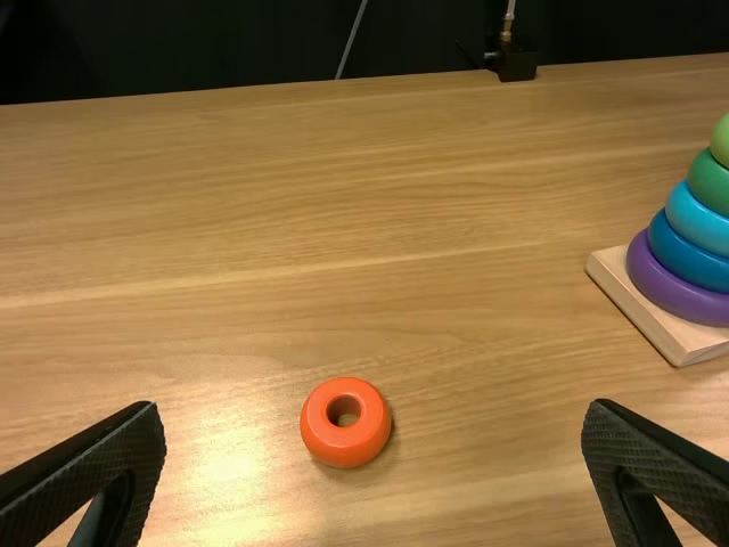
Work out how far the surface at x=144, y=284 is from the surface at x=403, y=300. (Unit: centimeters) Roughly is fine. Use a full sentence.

The estimated distance from the surface at x=403, y=300 to the surface at x=144, y=284 is 18 cm.

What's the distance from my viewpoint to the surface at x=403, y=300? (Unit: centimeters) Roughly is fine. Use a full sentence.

Looking through the camera, the surface at x=403, y=300 is about 29 cm away.

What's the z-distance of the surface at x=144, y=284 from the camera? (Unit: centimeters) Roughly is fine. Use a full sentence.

Relative to the camera, the surface at x=144, y=284 sits at a depth of 30 cm.

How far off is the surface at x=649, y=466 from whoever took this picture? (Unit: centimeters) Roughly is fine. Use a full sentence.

The distance between the lens and the surface at x=649, y=466 is 6 cm.

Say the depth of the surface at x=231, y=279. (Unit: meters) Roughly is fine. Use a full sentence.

From where the picture was taken, the surface at x=231, y=279 is about 0.31 m away.

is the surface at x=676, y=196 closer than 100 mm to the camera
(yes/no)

No.

